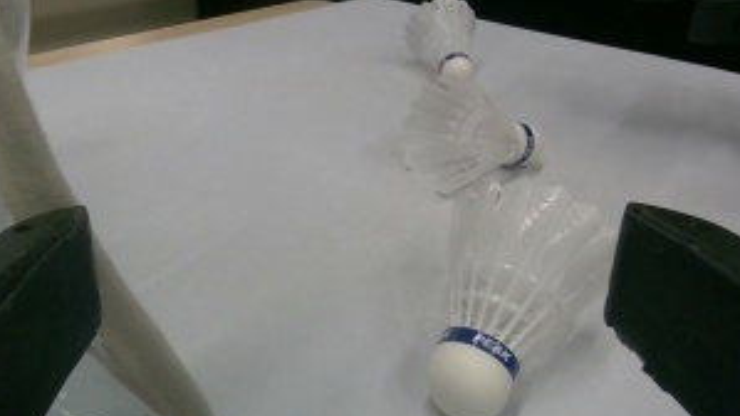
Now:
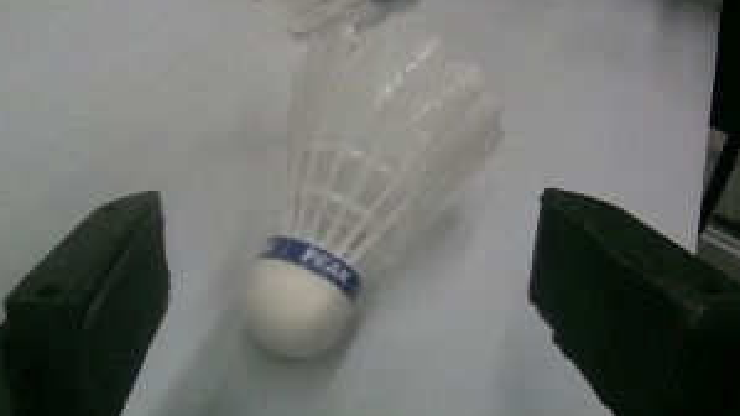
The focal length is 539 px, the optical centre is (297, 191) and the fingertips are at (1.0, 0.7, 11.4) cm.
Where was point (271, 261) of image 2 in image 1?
[448, 343]
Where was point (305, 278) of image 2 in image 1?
[476, 354]
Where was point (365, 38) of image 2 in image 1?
[507, 188]
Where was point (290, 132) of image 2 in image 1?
[449, 261]
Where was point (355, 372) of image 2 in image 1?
out of view
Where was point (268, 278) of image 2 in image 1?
[446, 355]
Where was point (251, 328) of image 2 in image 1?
[433, 395]
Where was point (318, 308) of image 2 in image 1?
[487, 377]
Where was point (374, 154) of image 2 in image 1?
[522, 268]
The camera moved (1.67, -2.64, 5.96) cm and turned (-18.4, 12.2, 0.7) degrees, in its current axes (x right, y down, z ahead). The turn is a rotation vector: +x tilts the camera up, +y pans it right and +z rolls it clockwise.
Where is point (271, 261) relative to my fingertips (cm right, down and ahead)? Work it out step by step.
In image 1: (448, 343)
Lens distortion: small
Corrected for the turn = (448, 343) rotated by (18.4, -12.2, -0.7) degrees = (326, 162)
Shift in y = 162 - 261 = -99 px
Pixels from centre = 162 - 191 = -29 px
Depth = (focal length × move down - pixels from centre × move ahead) / shift = (539 × (-2.64) - (-29) × 5.96) / (-99) = (-1422.96 - (-172.84)) / (-99) = -1250.12 / (-99) = 12.6 cm
Right of the camera = (x - centre x) × depth / focal length = (271 - 297) × 12.6 / 539 = -0.6 cm
Down from the camera = (y - centre y) × depth / focal length = (261 - 191) × 12.6 / 539 = 1.6 cm
From the fingertips = (right, down, depth) - fingertips = (-0.6, 1.6, 12.6) - (1.0, 0.7, 11.4) = (-1.6, 0.9, 1.2) cm
Between the fingers? maybe
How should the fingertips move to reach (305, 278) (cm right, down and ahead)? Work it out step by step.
In image 1: (476, 354)
Lens distortion: small
Corrected for the turn = (476, 354) rotated by (18.4, -12.2, -0.7) degrees = (351, 171)
Shift in y = 171 - 278 = -107 px
Pixels from centre = 171 - 191 = -20 px
Depth = (focal length × move down - pixels from centre × move ahead) / shift = (539 × (-2.64) - (-20) × 5.96) / (-107) = (-1422.96 - (-119.2)) / (-107) = -1303.76 / (-107) = 12.2 cm
Right of the camera = (x - centre x) × depth / focal length = (305 - 297) × 12.2 / 539 = 0.2 cm
Down from the camera = (y - centre y) × depth / focal length = (278 - 191) × 12.2 / 539 = 2.0 cm
From the fingertips = (right, down, depth) - fingertips = (0.2, 2.0, 12.2) - (1.0, 0.7, 11.4) = (-0.8, 1.3, 0.8) cm
Between the fingers? maybe
